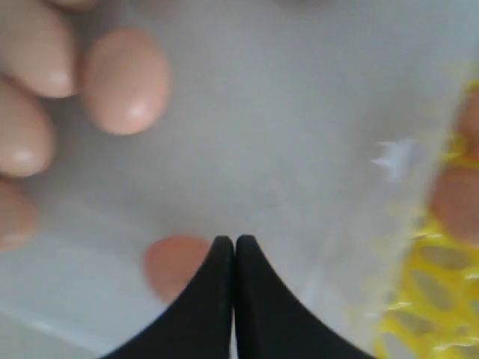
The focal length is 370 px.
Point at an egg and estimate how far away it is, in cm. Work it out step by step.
Pixel: (174, 269)
Opposite edges: (151, 287), (189, 236)
Apparent size = sqrt((189 - 151)**2 + (287 - 236)**2) = 64 px
Real size ~ 3.7 cm
Distance = focal length * real size / apparent size = 370 * 3.7 / 64 = 21.4 cm
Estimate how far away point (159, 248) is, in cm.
22.6
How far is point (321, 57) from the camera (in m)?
0.242
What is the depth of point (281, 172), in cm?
24.0
